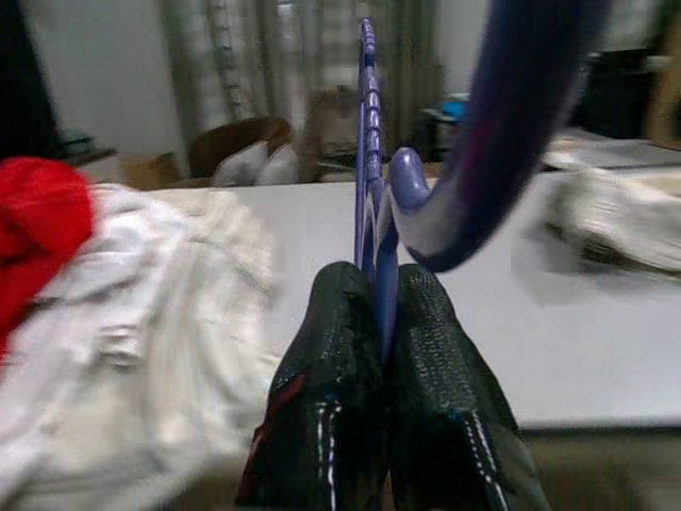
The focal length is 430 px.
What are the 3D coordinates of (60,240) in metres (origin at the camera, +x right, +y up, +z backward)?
(-0.221, 0.008, -0.345)

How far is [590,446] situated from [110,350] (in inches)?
13.12

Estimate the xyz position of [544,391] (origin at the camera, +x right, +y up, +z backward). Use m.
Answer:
(0.151, -0.103, -0.316)

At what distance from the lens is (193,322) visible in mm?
348

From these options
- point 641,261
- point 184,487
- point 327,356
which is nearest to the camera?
point 327,356

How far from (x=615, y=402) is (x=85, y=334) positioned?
0.387 meters

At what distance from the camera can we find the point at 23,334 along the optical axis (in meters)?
0.320

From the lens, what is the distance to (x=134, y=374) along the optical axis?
30.6 cm

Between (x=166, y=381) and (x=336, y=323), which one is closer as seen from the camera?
(x=336, y=323)

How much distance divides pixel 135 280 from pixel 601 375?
374 mm

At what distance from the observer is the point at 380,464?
0.063 meters

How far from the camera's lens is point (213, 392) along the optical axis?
29.6 centimetres

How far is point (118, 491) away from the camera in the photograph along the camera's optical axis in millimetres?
268

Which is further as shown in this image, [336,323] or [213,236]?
[213,236]

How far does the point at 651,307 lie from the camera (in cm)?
41.3

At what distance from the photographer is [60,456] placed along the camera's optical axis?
0.276 m

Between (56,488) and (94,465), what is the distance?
0.083 feet

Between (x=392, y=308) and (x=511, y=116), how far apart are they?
4.0 centimetres

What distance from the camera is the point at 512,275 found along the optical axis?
1.592 feet

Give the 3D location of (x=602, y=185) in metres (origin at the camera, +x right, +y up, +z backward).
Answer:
(0.280, 0.068, -0.455)

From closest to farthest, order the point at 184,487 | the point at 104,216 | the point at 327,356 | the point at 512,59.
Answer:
the point at 512,59
the point at 327,356
the point at 184,487
the point at 104,216

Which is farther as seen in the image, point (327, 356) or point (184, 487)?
point (184, 487)

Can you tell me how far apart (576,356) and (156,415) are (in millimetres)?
321
